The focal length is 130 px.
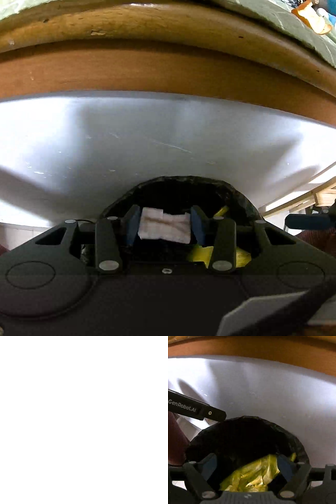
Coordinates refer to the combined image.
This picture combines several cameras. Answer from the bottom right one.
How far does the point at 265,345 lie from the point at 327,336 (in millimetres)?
75

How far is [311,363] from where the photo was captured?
0.430ft

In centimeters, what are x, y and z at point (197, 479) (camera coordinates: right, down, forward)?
(-3.1, 3.5, 6.8)

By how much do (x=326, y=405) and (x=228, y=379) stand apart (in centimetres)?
20.3

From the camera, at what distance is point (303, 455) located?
284mm

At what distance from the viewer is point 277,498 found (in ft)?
0.171

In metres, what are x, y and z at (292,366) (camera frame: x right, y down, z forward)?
(0.057, -0.076, 0.173)

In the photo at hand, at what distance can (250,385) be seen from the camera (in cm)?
26.1

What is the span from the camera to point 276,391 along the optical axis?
0.768 feet

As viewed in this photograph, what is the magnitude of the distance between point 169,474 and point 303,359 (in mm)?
162

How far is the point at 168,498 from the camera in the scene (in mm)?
45

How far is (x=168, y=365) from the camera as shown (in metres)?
0.381

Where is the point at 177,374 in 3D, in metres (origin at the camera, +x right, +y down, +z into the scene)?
(-0.261, -0.163, 0.405)

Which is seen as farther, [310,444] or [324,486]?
[310,444]

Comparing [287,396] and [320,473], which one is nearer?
[320,473]

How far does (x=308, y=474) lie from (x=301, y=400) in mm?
160

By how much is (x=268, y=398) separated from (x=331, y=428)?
5.41 inches

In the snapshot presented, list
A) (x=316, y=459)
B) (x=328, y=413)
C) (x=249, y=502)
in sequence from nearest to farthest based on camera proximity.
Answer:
(x=249, y=502) < (x=328, y=413) < (x=316, y=459)

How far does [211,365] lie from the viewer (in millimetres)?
273

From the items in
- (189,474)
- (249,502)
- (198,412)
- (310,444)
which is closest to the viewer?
(249,502)

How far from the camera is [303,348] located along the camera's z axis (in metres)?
0.120

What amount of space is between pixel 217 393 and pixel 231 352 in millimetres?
189

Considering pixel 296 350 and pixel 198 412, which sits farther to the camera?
pixel 198 412
